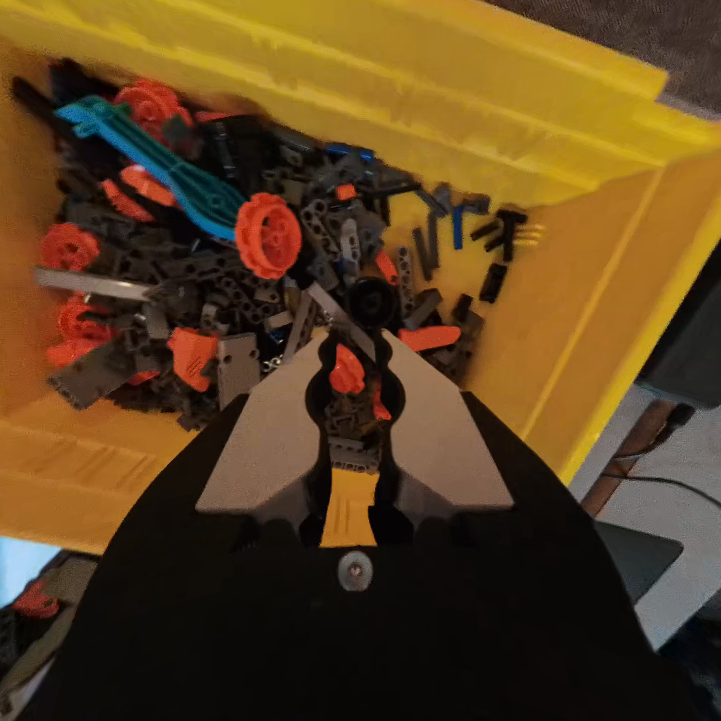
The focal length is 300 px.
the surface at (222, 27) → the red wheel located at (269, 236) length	7 centimeters.
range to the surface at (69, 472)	16 centimeters.
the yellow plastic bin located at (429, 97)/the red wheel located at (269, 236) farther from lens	The red wheel.
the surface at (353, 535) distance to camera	17 centimeters.
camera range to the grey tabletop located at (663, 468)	24 centimeters.
